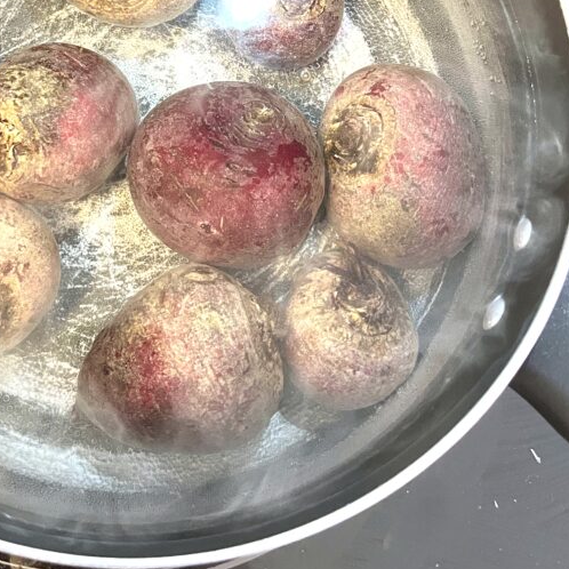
How far off is the dark red beet at (184,366) from the beet at (403,167)? (Unit: millimetres)

99

The point at (465,176) is less than 1000 mm from camera, true?

yes

dist the point at (87,251) to the point at (152,338)? (Unit: millimetres)

61

the point at (443,338) further than 600 mm from cam

no

Please report the distance between the lens and the dark red beet at (184,366). (Unit: millimetres)

445

How far does the camera sit from the point at (152,338)? (Unit: millimetres)

450

